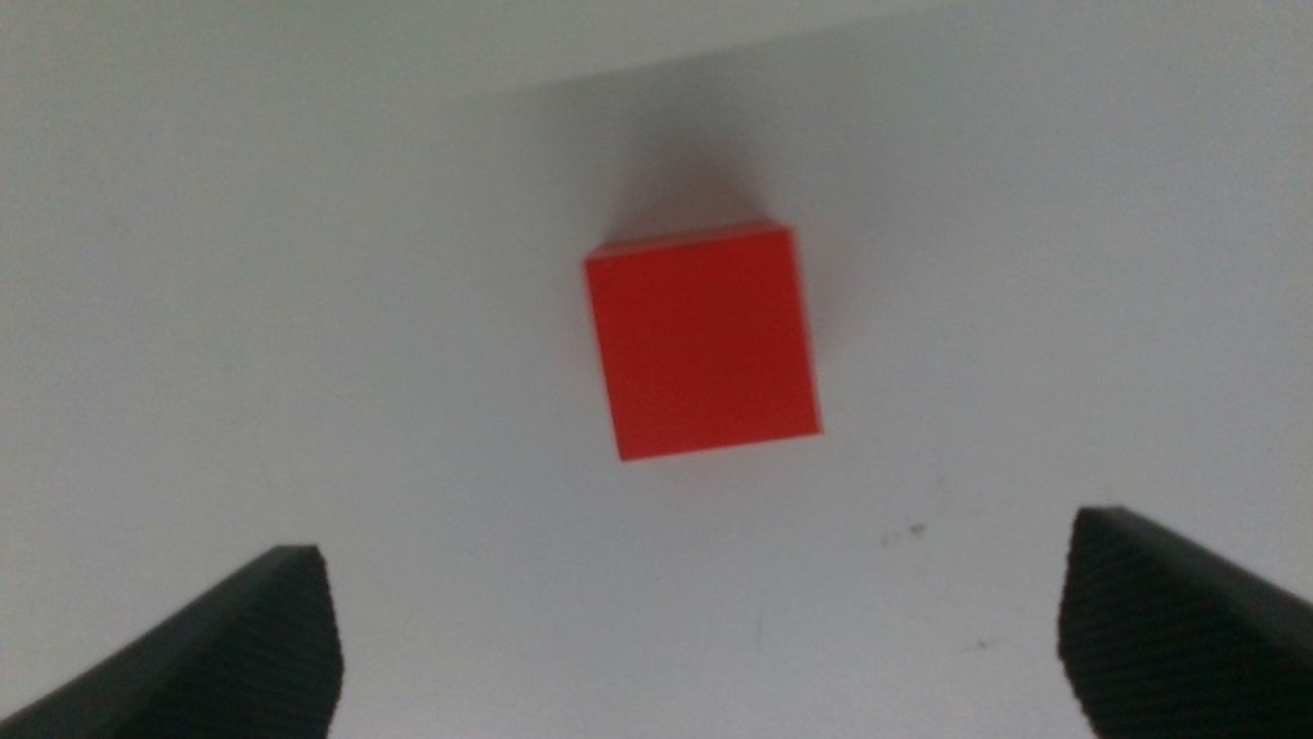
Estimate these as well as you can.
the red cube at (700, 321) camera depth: 210 mm
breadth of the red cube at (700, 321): 47 mm
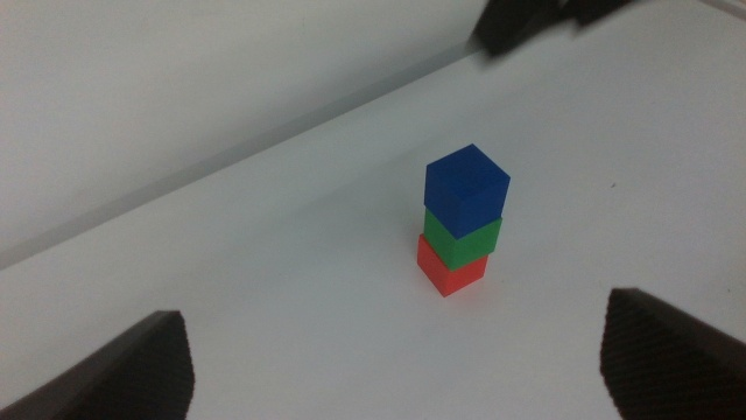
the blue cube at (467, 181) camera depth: 421 mm
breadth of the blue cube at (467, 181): 72 mm
